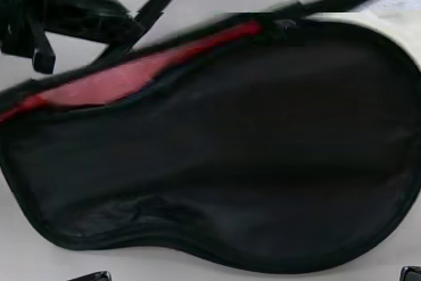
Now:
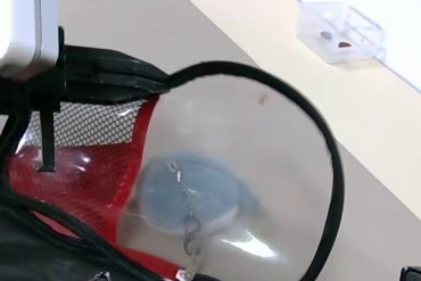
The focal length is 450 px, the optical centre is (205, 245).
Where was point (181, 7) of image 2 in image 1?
out of view
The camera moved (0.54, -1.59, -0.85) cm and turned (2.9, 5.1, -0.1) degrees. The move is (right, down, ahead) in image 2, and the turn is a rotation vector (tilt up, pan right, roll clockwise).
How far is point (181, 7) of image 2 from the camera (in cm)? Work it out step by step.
Match in image 1: out of view, so can't triangulate
Depth by eye ~ 70.5 cm
